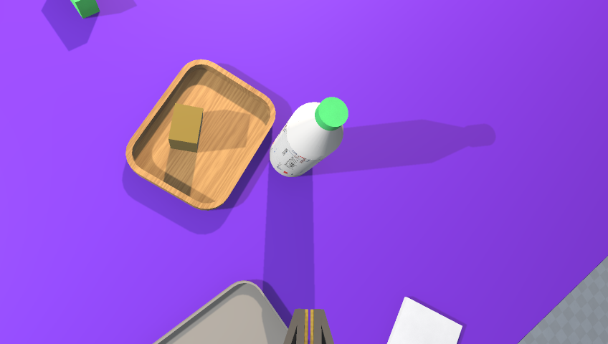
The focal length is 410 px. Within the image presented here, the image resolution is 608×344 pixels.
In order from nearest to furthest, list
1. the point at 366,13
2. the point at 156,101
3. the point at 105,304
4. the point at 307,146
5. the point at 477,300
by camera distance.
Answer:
1. the point at 307,146
2. the point at 105,304
3. the point at 156,101
4. the point at 477,300
5. the point at 366,13

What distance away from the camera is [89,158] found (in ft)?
1.641

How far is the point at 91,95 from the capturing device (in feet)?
1.688

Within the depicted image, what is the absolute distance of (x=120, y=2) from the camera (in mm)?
547

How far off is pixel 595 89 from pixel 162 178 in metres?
0.750

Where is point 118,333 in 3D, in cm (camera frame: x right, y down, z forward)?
(-21.4, 18.7, 47.2)

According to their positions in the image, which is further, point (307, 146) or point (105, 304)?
point (105, 304)

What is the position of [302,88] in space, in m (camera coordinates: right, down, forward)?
(-0.003, -0.120, 0.589)

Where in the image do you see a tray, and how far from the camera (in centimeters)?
[220, 137], 54.2 centimeters

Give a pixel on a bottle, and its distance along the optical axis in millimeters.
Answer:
[309, 137], 419 millimeters

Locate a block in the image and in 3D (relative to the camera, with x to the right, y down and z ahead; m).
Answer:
(186, 127), at (-0.141, -0.053, 0.488)

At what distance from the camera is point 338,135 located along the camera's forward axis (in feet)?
1.404

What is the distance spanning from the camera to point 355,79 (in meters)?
0.614

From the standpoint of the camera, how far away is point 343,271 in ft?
1.814

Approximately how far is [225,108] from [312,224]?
0.196 metres

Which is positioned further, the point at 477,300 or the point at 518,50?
the point at 518,50

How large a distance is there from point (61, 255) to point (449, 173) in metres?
0.533

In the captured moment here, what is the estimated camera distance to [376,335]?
21.56 inches

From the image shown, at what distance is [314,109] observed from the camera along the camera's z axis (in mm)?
414

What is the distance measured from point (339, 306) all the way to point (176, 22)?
44.3 cm
